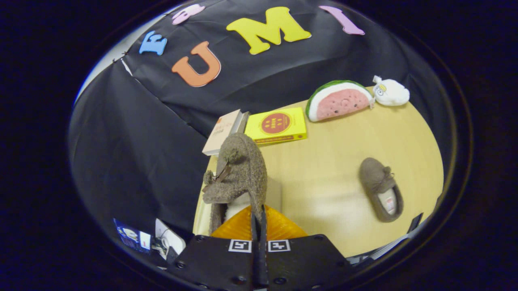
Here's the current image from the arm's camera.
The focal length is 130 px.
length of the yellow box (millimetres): 262
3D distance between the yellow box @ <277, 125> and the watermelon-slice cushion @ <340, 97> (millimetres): 294
